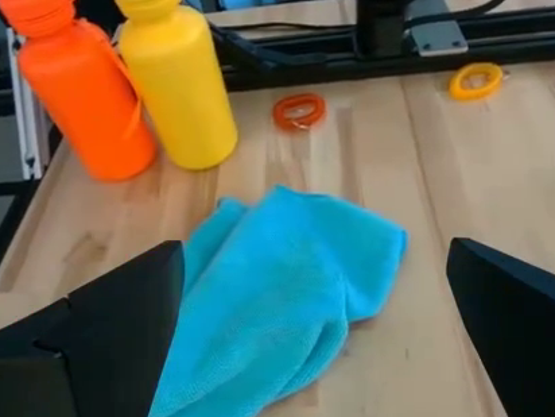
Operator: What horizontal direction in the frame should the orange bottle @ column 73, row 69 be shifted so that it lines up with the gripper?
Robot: right
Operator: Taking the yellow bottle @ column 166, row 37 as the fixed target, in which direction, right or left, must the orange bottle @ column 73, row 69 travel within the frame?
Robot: right
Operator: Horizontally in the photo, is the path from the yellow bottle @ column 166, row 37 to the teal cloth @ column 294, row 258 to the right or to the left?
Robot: right
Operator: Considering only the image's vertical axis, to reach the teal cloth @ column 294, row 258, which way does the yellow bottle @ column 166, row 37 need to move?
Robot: down
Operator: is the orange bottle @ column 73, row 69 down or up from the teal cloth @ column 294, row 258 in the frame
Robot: up
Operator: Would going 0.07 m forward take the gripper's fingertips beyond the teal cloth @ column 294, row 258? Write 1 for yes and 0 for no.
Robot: 0
